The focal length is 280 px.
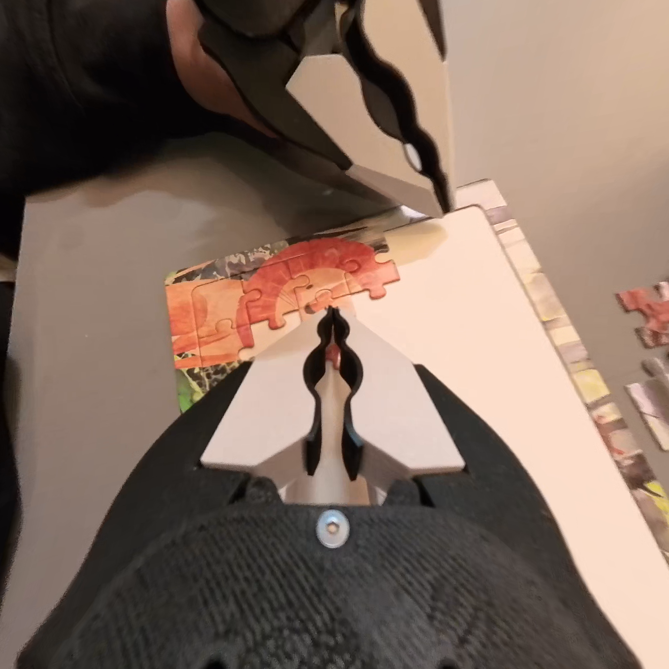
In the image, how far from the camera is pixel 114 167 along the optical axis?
0.696ft

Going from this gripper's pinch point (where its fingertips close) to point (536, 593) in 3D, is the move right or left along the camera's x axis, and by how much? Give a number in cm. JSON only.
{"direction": "right", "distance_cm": 3.1}

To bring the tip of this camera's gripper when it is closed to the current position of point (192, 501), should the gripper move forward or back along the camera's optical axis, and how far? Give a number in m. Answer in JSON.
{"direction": "back", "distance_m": 0.096}

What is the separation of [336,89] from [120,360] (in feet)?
0.602

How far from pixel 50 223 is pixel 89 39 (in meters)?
0.117

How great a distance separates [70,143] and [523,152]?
11.92 inches

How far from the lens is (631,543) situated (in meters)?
0.122

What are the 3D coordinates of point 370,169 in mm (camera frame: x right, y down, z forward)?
(17, -80, 136)

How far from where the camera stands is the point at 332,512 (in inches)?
2.06

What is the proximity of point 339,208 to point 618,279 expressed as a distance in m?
0.164

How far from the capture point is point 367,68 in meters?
0.126

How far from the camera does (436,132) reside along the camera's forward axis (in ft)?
0.441

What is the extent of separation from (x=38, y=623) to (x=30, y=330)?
0.157 meters

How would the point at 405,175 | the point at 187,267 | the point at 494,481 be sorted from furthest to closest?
the point at 187,267 → the point at 405,175 → the point at 494,481

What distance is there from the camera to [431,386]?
8.6 centimetres

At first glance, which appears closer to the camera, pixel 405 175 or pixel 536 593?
pixel 536 593

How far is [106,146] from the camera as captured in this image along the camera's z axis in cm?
20.3

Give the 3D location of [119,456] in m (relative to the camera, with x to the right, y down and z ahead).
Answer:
(-0.118, 0.067, 0.153)

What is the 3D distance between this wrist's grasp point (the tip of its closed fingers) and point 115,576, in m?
0.124

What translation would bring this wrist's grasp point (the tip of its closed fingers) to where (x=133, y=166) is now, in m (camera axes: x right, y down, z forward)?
(-0.150, -0.111, 0.057)

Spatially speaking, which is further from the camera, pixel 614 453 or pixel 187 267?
pixel 187 267

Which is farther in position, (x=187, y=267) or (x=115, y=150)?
(x=115, y=150)

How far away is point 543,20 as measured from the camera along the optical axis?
209mm

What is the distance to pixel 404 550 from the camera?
47mm

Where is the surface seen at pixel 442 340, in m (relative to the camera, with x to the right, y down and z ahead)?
(0.059, 0.003, 0.154)

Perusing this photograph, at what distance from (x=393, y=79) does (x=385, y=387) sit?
13.8cm

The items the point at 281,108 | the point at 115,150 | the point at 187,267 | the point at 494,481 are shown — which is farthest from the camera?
the point at 115,150
